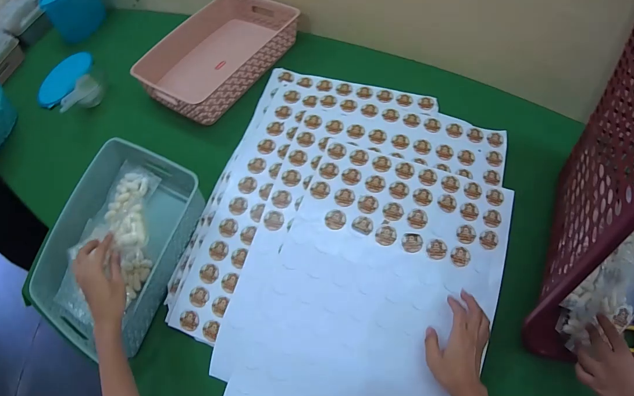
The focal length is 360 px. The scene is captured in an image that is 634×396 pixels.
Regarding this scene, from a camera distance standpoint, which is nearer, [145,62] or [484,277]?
[484,277]

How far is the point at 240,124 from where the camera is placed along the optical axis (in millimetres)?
628

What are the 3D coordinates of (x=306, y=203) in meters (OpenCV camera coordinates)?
(-0.016, 0.008, 0.551)

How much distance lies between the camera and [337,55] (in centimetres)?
72.2

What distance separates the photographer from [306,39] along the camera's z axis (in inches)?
28.98

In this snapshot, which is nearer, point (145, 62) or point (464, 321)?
point (464, 321)

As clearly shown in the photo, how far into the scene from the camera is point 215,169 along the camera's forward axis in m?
0.583

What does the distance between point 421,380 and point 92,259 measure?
1.495ft

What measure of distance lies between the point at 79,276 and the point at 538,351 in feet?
2.041

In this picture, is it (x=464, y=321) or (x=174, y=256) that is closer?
(x=464, y=321)

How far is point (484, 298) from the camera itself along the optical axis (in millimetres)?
456

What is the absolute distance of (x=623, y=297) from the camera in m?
0.341

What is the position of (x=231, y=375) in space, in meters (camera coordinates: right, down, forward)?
(-0.123, 0.243, 0.441)

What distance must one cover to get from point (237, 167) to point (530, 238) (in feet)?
1.600

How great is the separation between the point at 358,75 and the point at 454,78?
203 mm

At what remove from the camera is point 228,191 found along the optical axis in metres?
0.569

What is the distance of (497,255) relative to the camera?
0.483 meters

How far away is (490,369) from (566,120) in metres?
0.526

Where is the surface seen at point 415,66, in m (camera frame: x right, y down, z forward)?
(0.204, -0.278, 0.696)

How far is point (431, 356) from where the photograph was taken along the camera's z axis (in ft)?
1.298

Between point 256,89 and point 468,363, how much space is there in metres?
0.581
